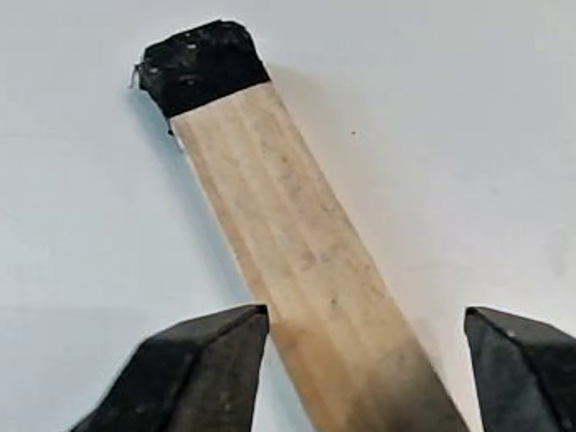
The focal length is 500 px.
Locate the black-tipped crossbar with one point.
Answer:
(294, 241)

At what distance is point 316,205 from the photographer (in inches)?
4.67

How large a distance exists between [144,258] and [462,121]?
9.3 centimetres

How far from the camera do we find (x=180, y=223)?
13.3cm

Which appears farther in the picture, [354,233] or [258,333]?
[354,233]

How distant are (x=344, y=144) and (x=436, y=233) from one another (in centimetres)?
3.6

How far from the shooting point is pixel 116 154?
0.466 ft

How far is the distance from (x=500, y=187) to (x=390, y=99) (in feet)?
0.131

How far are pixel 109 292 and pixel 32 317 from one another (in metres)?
0.017

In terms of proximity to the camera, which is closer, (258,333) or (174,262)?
(258,333)

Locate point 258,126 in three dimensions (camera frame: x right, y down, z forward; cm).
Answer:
(-0.7, -2.2, 12.8)

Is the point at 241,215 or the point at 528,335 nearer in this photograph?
the point at 528,335

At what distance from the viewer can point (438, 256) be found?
0.124 m

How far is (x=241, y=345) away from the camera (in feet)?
0.274

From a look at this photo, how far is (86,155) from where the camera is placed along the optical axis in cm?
14.2

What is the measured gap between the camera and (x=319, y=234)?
11.5 cm

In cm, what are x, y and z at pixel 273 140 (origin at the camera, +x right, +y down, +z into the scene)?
(-0.3, -1.8, 12.6)

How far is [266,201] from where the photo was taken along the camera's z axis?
12.1 cm
